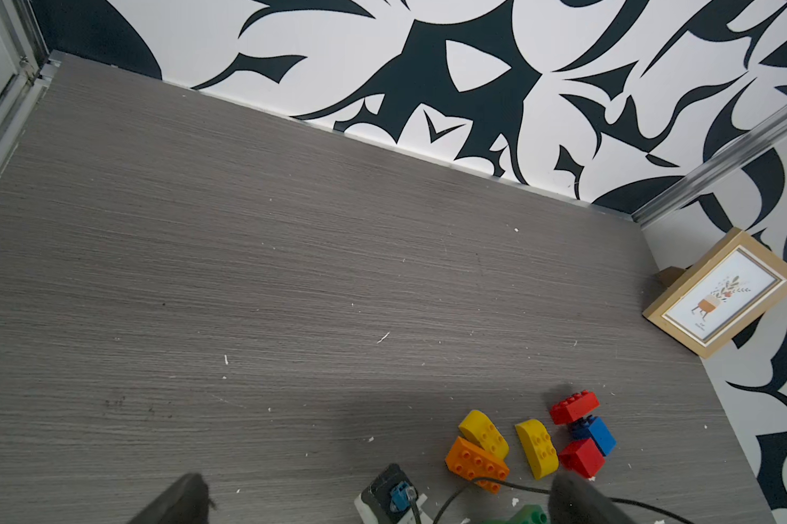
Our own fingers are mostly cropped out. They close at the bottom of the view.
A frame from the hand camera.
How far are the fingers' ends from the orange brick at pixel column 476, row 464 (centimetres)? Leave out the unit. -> 34.9
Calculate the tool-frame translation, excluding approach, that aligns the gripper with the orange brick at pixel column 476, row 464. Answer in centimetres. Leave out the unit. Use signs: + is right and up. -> (11.5, -25.1)
